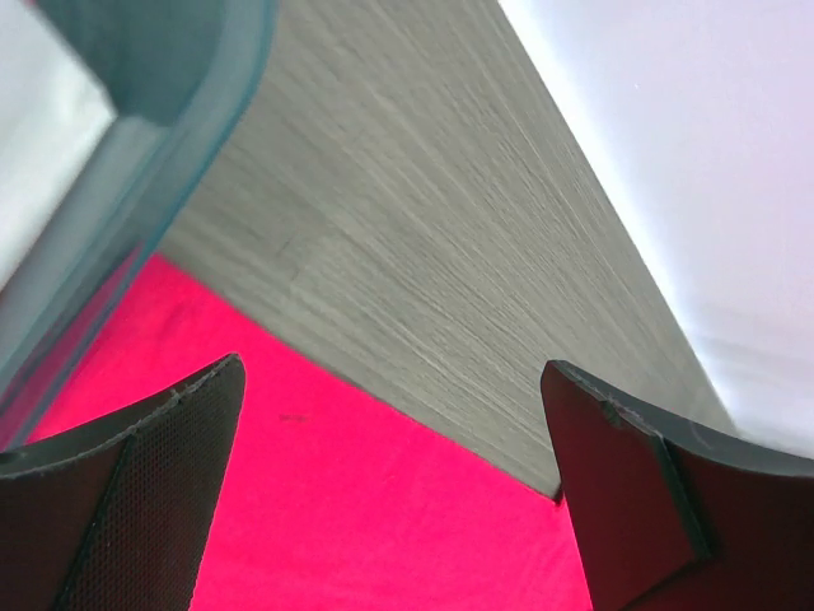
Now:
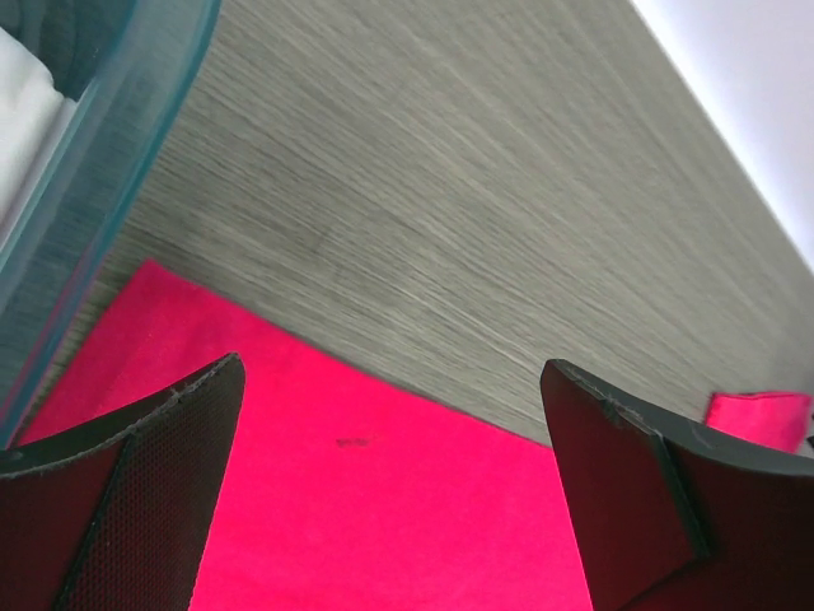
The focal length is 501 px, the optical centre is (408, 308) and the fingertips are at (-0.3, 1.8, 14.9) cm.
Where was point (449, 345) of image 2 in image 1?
[379, 345]
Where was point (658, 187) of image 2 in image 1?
[558, 235]
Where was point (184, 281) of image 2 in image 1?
[168, 263]
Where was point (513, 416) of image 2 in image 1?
[425, 411]
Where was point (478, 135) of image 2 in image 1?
[419, 177]
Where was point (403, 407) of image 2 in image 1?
[337, 393]
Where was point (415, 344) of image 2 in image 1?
[351, 341]
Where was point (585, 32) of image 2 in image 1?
[509, 106]
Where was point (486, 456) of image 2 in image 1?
[401, 442]
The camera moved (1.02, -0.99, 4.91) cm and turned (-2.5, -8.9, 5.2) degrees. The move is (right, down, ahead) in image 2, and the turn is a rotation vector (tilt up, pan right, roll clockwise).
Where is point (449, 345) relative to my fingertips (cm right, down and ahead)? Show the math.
In image 1: (379, 345)
Lens distortion: small
Without the rotation = (379, 345) rotated by (2.5, 8.9, -5.2) degrees = (459, 322)
Disparity in y = 322 − 345 = -23 px
Pixels from centre = 322 − 308 = 14 px
Depth = (focal length × move down − pixels from centre × move ahead) ÷ disparity = (501 × (-0.99) − 14 × 4.91) ÷ (-23) = (-495.99 − 68.74) ÷ (-23) = -564.73 ÷ (-23) = 24.6 cm
Right of the camera = (x − centre x) × depth ÷ focal length = (449 − 408) × 24.6 ÷ 501 = 2.0 cm
Down from the camera = (y − centre y) × depth ÷ focal length = (345 − 308) × 24.6 ÷ 501 = 1.8 cm
Offset = (right, down, depth) − fingertips = (2.0, 1.8, 24.6) − (-0.3, 1.8, 14.9) = (2.3, 0.0, 9.7) cm
Is that point where the fingertips would close? no
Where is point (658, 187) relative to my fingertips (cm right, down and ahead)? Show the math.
In image 1: (558, 235)
Lens distortion: small, but there's too little parallax to triangulate reliably
Depth by eye ≈ 31.9 cm
Right of the camera ≈ 16.1 cm
Down from the camera ≈ -7.8 cm
Offset = (right, down, depth) − fingertips = (16.1, -7.8, 31.9) − (-0.3, 1.8, 14.9) = (16.4, -9.6, 17.0) cm
Is that point where the fingertips would close? no
